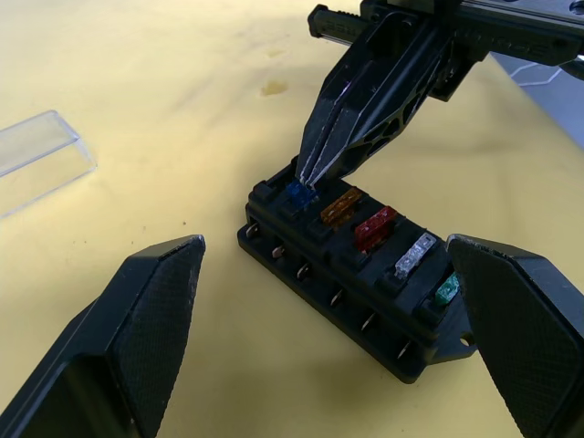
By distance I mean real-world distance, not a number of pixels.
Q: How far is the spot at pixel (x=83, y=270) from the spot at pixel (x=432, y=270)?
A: 13.9 cm
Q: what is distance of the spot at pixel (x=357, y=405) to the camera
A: 12.1 cm
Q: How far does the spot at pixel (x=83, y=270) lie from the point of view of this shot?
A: 15.2 cm
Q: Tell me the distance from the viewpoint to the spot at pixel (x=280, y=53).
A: 26.4 cm
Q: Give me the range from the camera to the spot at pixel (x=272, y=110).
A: 22.0 cm
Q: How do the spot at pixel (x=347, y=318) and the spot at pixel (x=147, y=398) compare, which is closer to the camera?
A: the spot at pixel (x=147, y=398)
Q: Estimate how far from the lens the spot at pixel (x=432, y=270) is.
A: 12.4 cm
